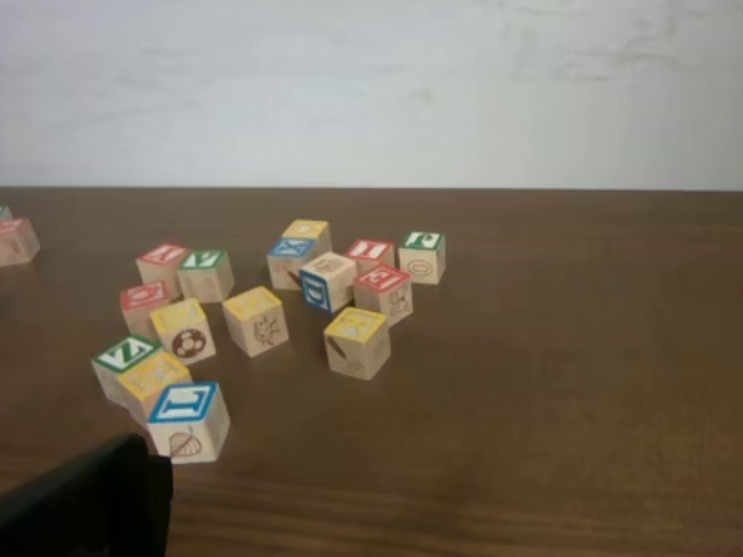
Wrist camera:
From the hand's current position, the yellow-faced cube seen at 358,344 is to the left.
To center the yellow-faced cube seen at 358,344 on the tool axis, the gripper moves 5.3 centimeters left and 12.7 centimeters down.
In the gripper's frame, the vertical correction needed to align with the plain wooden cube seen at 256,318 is 12.7 centimeters down.
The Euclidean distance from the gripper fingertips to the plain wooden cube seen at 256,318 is 31.5 centimeters.
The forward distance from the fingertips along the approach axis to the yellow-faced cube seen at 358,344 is 23.1 centimeters.
